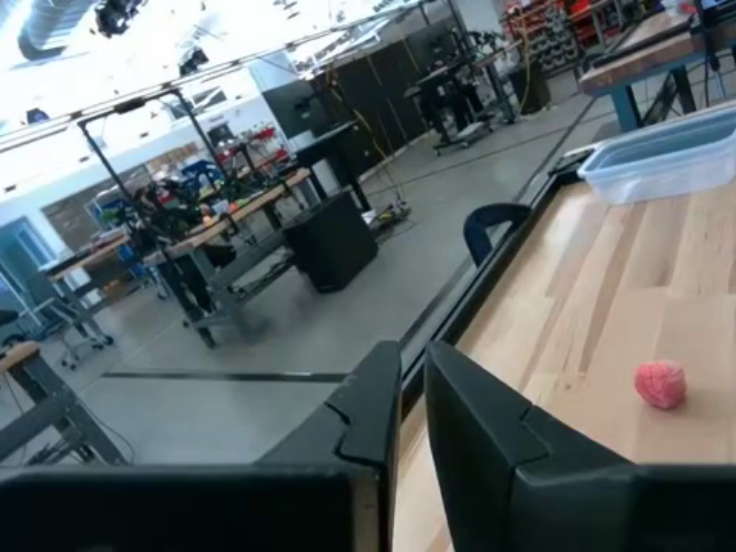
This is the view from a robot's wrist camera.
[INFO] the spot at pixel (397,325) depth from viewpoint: 9.1 ft
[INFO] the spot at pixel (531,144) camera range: 15.7 ft
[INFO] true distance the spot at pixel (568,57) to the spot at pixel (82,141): 16.7 ft
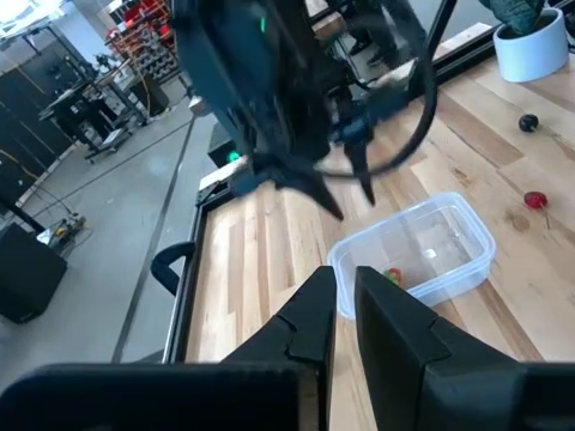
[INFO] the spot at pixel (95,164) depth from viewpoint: 18.4 ft
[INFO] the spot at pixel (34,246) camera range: 11.3 ft
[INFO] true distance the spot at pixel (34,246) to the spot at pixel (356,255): 12.2 ft
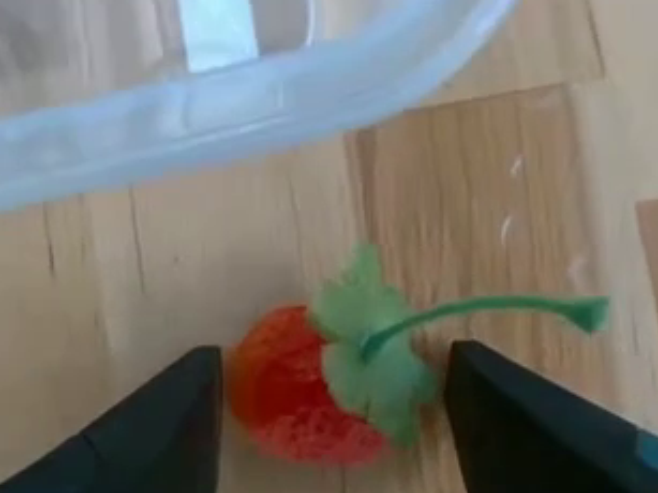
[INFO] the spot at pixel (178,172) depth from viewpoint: 0.4 ft
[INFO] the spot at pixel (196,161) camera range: 0.4 ft
